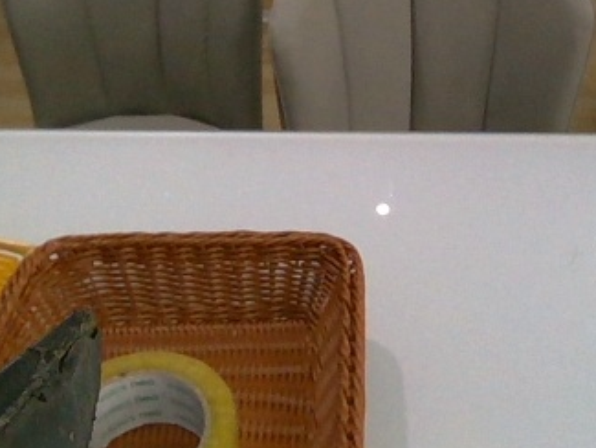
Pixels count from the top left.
depth of pixel (393, 419)
Give it in inches. Number only.
Answer:
19.6
At what distance from the camera does pixel (582, 366) appear in inches? Number only.
Answer:
21.1
Depth check: which is nearer the camera, pixel (501, 417) or pixel (92, 325)?
Answer:
pixel (92, 325)
